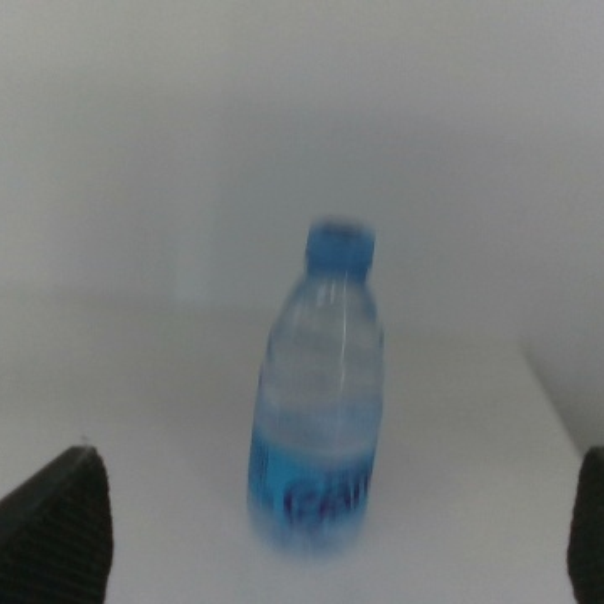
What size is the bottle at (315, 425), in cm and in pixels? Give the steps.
Real size ≈ 16.4 cm
Edges: (300, 547), (342, 224)
Size in the image = √((342 - 300)² + (547 - 224)²) = 326 px
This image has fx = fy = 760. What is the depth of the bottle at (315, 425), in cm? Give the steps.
Depth = focal length × real size / size in the image = 760 × 16.4 / 326 = 38.2 cm
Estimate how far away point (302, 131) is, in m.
0.588
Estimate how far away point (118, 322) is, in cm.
61.4
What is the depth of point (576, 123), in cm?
58.3
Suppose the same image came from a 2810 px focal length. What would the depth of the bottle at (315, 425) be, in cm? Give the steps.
Depth = focal length × real size / size in the image = 2810 × 16.4 / 326 = 141.4 cm
